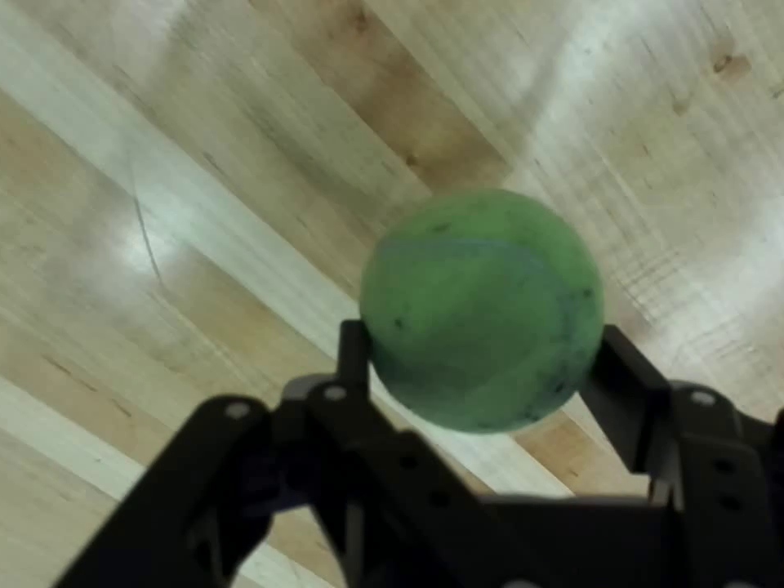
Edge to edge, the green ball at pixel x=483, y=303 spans 5.9 cm.
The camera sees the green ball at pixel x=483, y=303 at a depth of 14.2 cm.
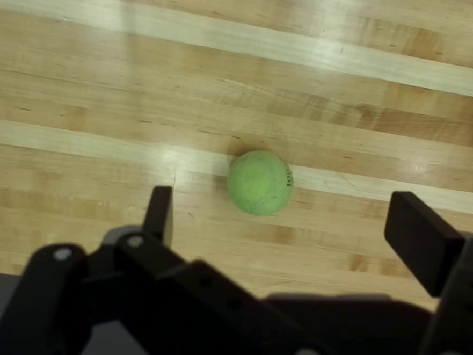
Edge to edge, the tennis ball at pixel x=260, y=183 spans 6.4 cm.
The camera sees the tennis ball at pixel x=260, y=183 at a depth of 36.4 cm.
